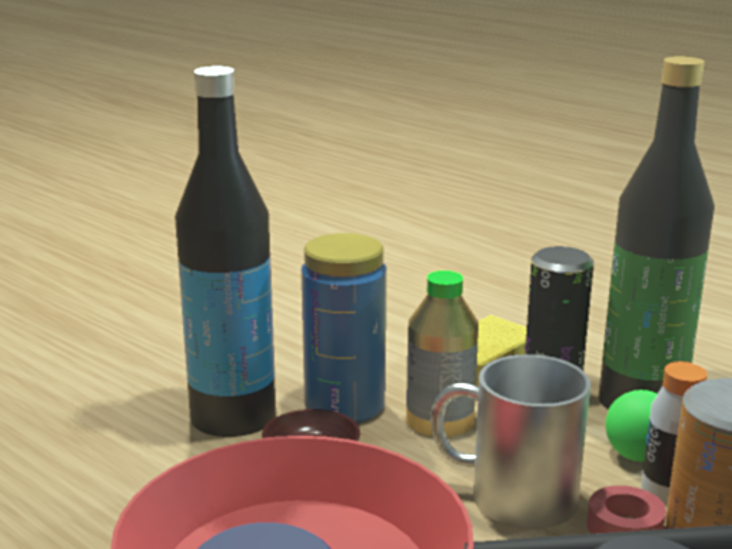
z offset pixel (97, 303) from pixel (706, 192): 28.8 cm
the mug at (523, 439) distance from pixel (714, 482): 13.0 cm
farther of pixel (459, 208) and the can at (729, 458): pixel (459, 208)
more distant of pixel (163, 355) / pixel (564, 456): pixel (163, 355)
